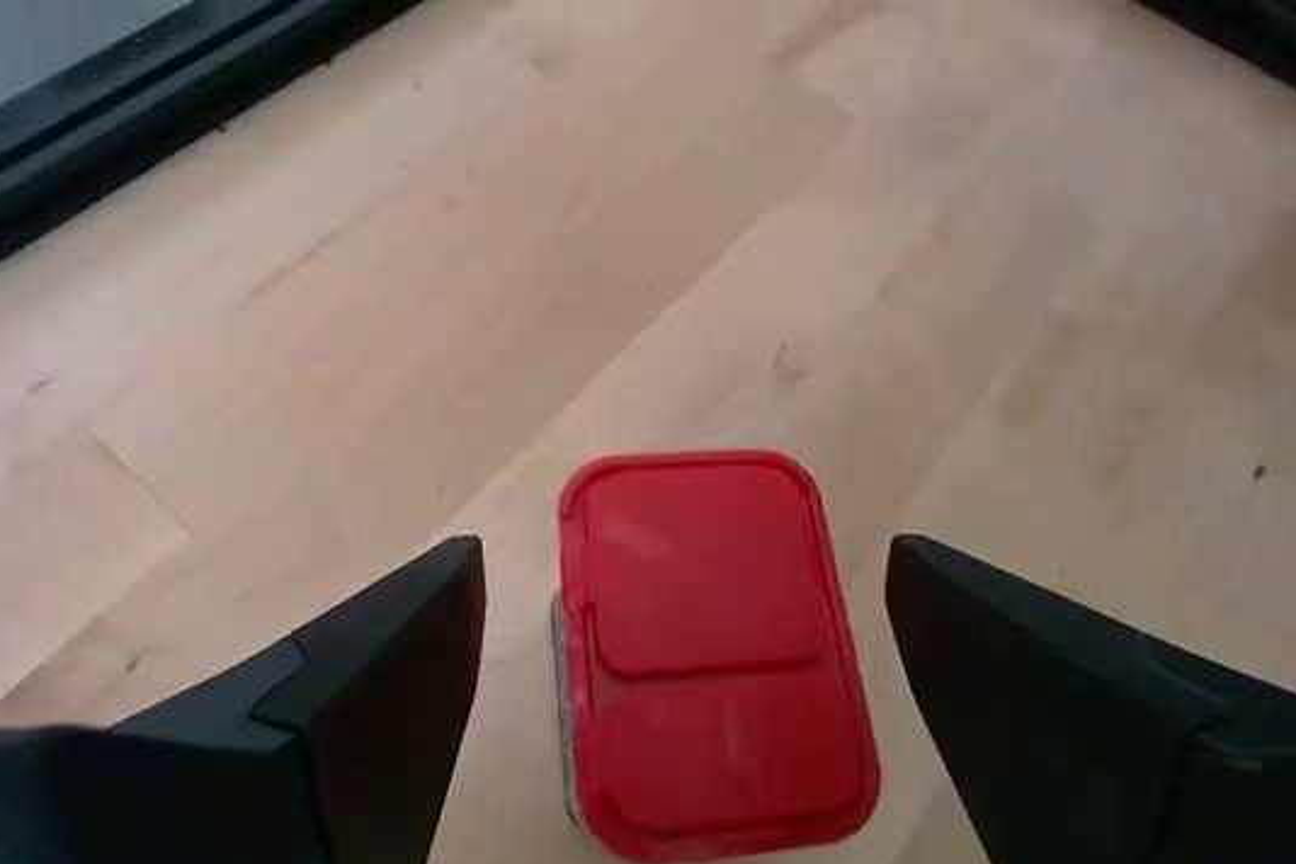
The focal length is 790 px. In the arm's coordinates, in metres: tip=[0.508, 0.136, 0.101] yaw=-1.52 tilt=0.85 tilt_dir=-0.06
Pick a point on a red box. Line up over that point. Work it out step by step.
Red box: at (712, 654)
Where the gripper would land: (658, 619)
Error right in the picture: about 0.009 m
Error up in the picture: about -0.005 m
Picture right, in the arm's axes = (cos(yaw), sin(yaw)) = (cos(-1.52), sin(-1.52)) = (0.051, -0.999)
Picture up, in the arm's axes = (-sin(yaw), cos(yaw)) = (0.999, 0.051)
Move = error right * picture right + error up * picture up = 0.009 * (0.051, -0.999) + (-0.005) * (0.999, 0.051) = (-0.005, -0.009) m
New position = tip + move = (0.508, 0.136) + (-0.005, -0.009) = (0.503, 0.127) m
Distance to move = sqrt((-0.005)^2 + (-0.009)^2) = 0.010 m
Lined up already (within 0.02 m)? 0.010 < 0.02, so yes
